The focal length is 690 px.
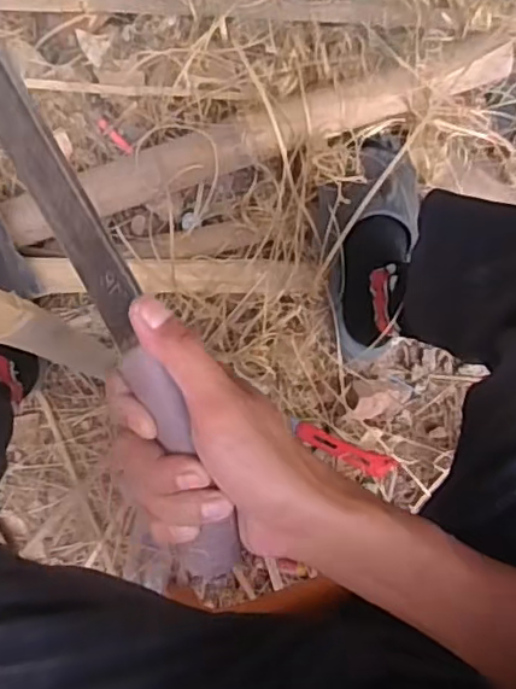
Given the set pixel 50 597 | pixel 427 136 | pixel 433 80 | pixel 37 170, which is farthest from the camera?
pixel 427 136

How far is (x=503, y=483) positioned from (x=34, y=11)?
2.855 feet

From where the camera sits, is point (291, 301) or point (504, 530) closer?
point (504, 530)

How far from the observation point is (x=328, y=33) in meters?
0.93

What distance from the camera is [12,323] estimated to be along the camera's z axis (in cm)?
36.8

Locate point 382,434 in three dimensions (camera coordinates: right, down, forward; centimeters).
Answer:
(17.1, 12.5, 93.4)

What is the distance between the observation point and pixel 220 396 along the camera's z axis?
31.5 cm

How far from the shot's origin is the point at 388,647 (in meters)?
0.52

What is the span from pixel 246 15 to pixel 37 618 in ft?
2.61

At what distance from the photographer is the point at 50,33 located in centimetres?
94.6

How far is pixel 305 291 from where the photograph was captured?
2.926ft

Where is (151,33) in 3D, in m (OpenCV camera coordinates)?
(-0.142, -0.412, 0.951)

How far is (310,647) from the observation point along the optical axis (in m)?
0.53

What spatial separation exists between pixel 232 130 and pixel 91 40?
0.851 feet

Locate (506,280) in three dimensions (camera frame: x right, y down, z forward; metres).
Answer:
(0.180, -0.045, 0.501)

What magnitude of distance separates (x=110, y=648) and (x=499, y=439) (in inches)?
11.99

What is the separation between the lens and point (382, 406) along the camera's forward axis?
88.8 centimetres

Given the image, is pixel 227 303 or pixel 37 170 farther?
pixel 227 303

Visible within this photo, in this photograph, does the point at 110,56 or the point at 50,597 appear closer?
the point at 50,597

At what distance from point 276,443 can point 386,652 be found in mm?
286

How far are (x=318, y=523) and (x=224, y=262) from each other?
0.59m

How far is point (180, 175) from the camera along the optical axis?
845 millimetres

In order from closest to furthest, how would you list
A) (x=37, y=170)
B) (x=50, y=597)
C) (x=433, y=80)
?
(x=37, y=170)
(x=50, y=597)
(x=433, y=80)
